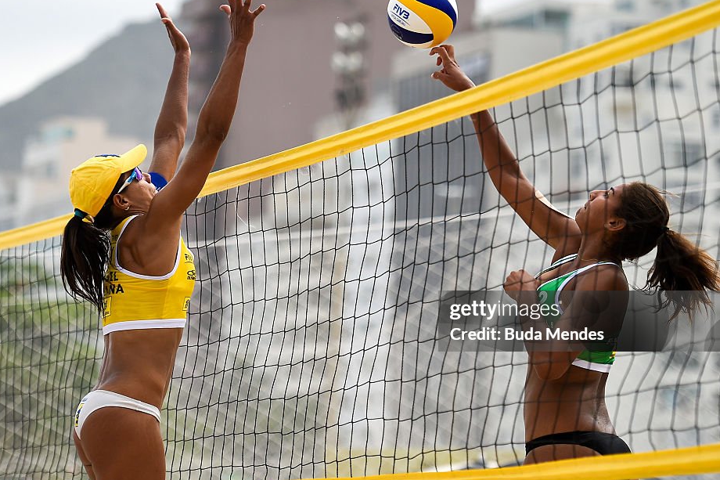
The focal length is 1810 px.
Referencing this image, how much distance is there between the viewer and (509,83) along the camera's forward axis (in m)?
6.56

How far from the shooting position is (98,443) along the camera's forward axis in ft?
20.7

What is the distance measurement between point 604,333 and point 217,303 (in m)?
9.24

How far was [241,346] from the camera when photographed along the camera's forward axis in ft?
66.6

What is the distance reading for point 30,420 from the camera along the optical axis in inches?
424

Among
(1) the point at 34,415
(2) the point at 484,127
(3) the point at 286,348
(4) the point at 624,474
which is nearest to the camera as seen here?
(4) the point at 624,474

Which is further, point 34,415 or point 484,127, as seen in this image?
point 34,415

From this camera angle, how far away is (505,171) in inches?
278

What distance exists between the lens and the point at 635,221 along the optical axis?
20.0ft

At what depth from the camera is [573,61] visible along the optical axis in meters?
6.26

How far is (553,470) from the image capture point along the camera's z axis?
5831mm

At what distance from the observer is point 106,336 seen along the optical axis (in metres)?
6.79

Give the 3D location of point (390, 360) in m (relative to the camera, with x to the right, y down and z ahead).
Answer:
(0.33, 1.27, 19.10)

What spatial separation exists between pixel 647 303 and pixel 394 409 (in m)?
12.7

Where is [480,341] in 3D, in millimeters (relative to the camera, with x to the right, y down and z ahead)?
(903, 760, 13496)

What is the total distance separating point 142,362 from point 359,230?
544 centimetres

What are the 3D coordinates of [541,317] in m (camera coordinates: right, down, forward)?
(0.62, 0.26, 6.16)

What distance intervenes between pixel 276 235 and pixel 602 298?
590 centimetres

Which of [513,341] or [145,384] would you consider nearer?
[145,384]

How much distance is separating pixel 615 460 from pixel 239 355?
1588cm

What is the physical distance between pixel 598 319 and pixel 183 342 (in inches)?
445

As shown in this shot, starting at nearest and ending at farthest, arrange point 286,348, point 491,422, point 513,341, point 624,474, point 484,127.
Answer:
point 624,474 < point 484,127 < point 513,341 < point 286,348 < point 491,422

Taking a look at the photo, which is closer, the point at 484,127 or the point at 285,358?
the point at 484,127
